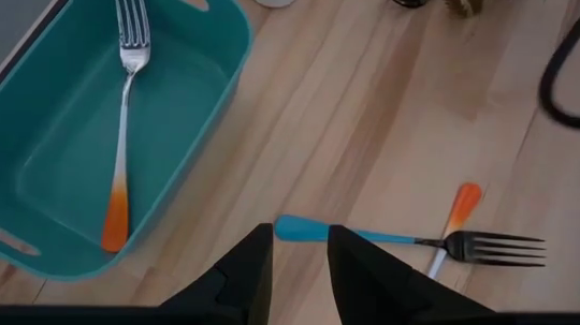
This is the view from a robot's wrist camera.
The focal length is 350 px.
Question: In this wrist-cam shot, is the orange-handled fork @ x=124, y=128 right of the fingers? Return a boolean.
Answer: false

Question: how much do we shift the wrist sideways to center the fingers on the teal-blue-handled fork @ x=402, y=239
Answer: Maybe 3.6 in right.

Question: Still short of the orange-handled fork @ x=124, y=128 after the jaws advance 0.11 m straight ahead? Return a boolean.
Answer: true

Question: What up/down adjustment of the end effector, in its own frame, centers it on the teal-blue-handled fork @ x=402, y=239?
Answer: Move 3.3 in down.

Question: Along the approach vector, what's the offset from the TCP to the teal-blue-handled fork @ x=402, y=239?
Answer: About 6.0 in, forward only.

